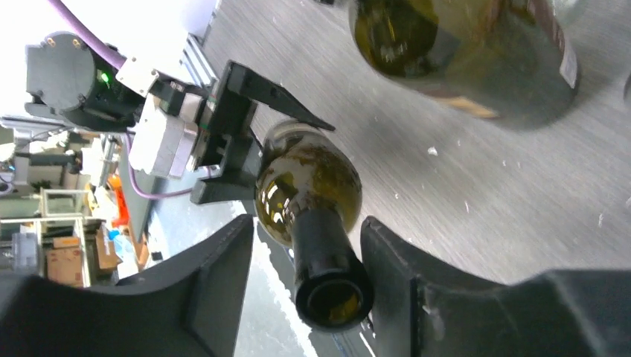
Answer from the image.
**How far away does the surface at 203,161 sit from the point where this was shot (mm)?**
That's 292 mm.

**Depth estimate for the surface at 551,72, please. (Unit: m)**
It's about 0.183 m away.

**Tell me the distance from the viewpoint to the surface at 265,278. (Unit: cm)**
It's 52.9 cm away.

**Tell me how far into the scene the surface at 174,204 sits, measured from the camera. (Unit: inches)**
Estimated at 32.5 in.

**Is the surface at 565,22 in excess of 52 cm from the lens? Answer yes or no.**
No

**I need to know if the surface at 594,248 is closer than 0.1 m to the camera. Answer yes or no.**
No

